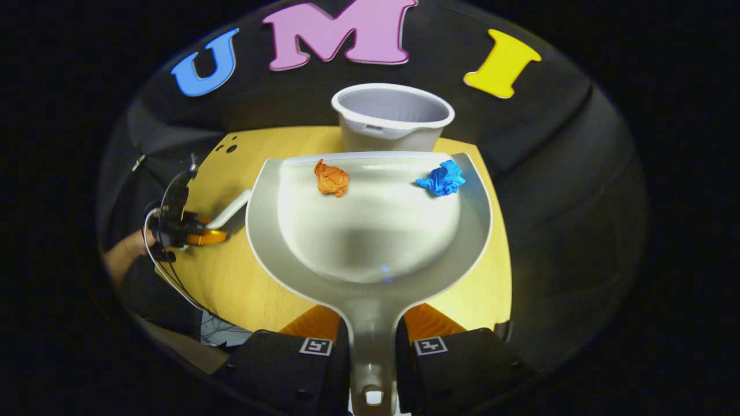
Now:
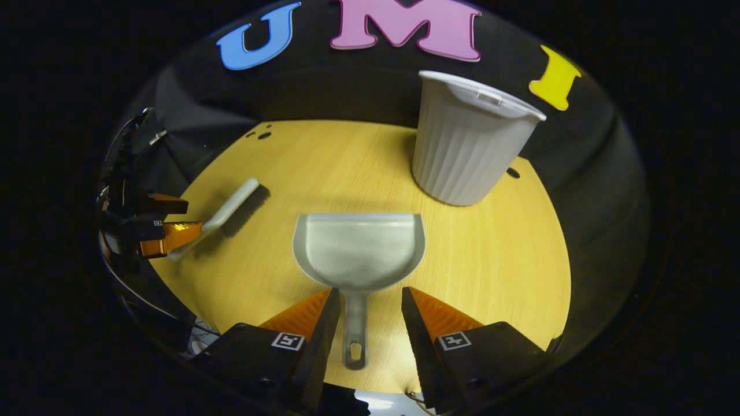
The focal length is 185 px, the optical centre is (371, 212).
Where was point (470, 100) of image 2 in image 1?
[359, 130]
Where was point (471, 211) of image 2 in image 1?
hidden
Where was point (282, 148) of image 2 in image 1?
[248, 160]
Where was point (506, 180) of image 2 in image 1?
hidden
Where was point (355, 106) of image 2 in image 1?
[304, 113]
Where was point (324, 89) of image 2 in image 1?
[274, 102]
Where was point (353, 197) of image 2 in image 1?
hidden
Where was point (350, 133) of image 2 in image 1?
[301, 140]
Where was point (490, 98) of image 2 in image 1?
[375, 126]
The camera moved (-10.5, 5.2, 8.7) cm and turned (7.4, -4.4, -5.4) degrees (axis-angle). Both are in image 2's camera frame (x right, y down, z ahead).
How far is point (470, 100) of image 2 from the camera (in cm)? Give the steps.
Same point in image 1: (359, 130)
Lens distortion: too large to triangulate
Depth ~ 16.0 cm
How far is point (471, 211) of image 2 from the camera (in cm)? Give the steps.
Same point in image 1: hidden, so can't triangulate
Depth ~ 33.8 cm
